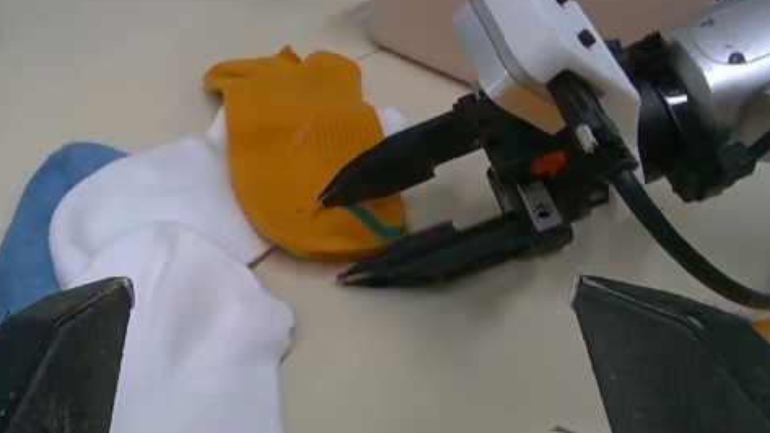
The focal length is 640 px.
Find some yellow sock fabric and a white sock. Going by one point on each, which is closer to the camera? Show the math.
Yellow sock fabric: at (301, 121), depth ≈ 33.5 cm
White sock: at (196, 415), depth ≈ 20.9 cm
Depths: 20.9 < 33.5
Answer: white sock
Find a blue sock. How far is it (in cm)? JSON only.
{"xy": [20, 277], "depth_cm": 24.9}
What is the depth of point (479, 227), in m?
0.253
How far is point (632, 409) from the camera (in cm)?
8.4
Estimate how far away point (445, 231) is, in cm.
26.0
